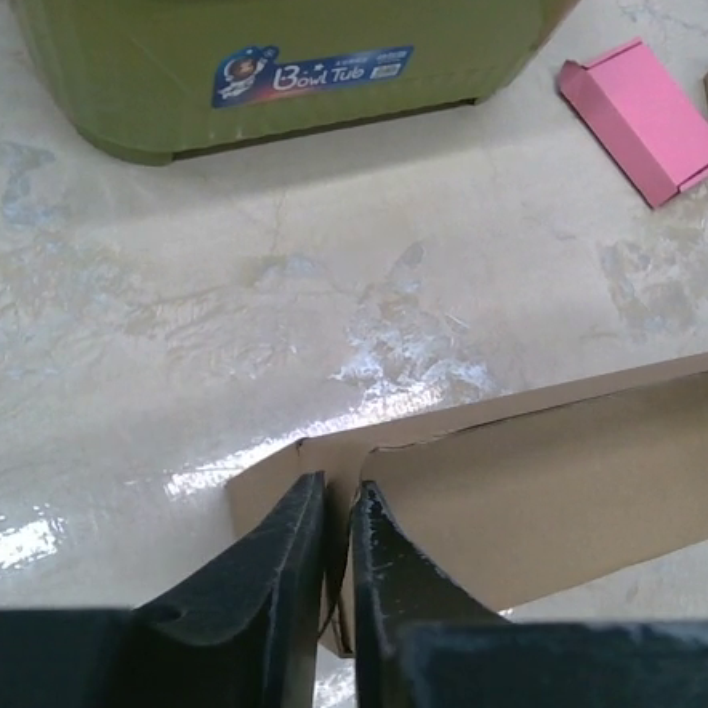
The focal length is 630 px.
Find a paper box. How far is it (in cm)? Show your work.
Location: (623, 92)
Endpoints: (596, 59), (694, 184)
Apparent size = √((694 − 596)² + (184 − 59)²) = 159 px
True size ≈ 12.8 cm
Depth = focal length × true size / apparent size = 630 × 12.8 / 159 = 50.7 cm
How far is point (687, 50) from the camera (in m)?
0.583
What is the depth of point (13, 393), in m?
0.325
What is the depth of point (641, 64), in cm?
51.5
